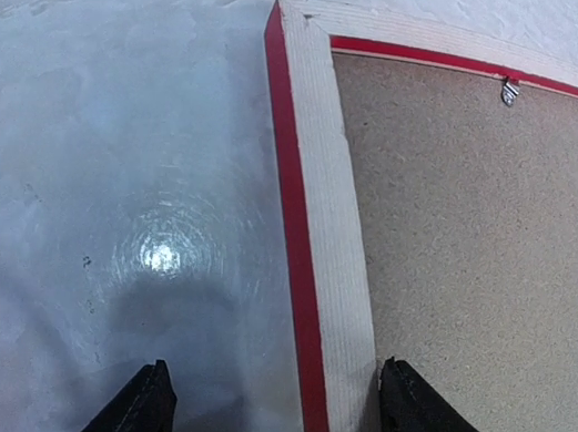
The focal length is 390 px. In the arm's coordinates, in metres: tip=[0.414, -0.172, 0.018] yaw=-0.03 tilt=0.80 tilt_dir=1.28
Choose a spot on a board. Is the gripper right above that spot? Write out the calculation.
Board: pixel (478, 256)
Where the gripper would land: (263, 377)
Gap right in the image: about 0.079 m
Gap up in the image: about 0.034 m
Image right, in the arm's axes = (cos(yaw), sin(yaw)) = (cos(-0.03), sin(-0.03)) = (1.000, -0.030)
Image up, in the arm's axes = (-sin(yaw), cos(yaw)) = (0.030, 1.000)
Move = gap right * image right + gap up * image up = 0.079 * (1.000, -0.030) + 0.034 * (0.030, 1.000) = (0.080, 0.032) m
Goal = tip + move = (0.414, -0.172) + (0.080, 0.032) = (0.494, -0.140) m
Length of the move = sqrt(0.080^2 + 0.032^2) = 0.086 m
Lined up (within 0.02 m)? 0.086 >= 0.02, so no
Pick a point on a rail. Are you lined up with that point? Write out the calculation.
Rail: pixel (340, 256)
Where the gripper would land: (263, 377)
Gap right in the image: about 0.016 m
Gap up in the image: about 0.033 m
Image right, in the arm's axes = (cos(yaw), sin(yaw)) = (cos(-0.03), sin(-0.03)) = (1.000, -0.030)
Image up, in the arm's axes = (-sin(yaw), cos(yaw)) = (0.030, 1.000)
Move = gap right * image right + gap up * image up = 0.016 * (1.000, -0.030) + 0.033 * (0.030, 1.000) = (0.017, 0.033) m
Goal = tip + move = (0.414, -0.172) + (0.017, 0.033) = (0.431, -0.139) m
Length of the move = sqrt(0.017^2 + 0.033^2) = 0.037 m
Lined up (within 0.02 m)? 0.037 >= 0.02, so no
